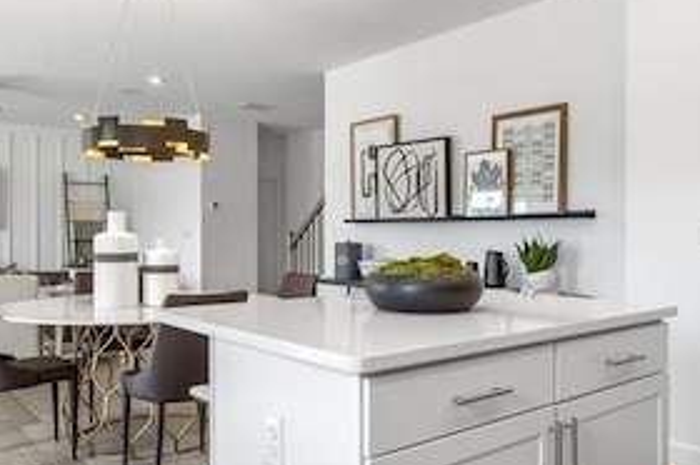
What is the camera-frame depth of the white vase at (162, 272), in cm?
329.7
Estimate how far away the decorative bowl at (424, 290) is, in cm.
166.8
